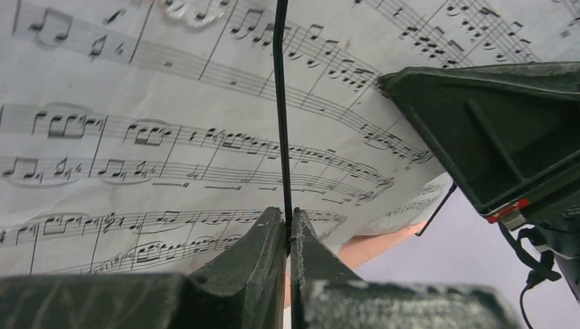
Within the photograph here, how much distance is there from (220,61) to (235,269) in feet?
0.217

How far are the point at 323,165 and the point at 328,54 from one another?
58 millimetres

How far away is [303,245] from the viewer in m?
0.097

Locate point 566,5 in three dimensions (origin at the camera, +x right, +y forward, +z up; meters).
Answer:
(0.107, 0.131, 0.062)

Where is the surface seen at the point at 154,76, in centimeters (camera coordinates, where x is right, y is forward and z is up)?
(-4.0, 10.5, 2.6)

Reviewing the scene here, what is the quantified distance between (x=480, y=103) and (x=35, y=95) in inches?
5.96

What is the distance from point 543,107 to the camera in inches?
5.52

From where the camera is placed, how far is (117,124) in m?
0.109

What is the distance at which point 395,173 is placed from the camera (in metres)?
0.193

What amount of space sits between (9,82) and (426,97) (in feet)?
0.432

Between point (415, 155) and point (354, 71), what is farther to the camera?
point (415, 155)

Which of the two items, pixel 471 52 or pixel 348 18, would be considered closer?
pixel 348 18

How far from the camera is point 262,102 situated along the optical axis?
0.130 m

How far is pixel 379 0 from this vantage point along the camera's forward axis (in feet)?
0.375

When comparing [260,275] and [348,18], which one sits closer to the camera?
[260,275]

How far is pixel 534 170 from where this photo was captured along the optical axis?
0.149 m

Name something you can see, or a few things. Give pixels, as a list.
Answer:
- black retainer wire [282,101]

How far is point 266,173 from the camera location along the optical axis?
0.516 ft
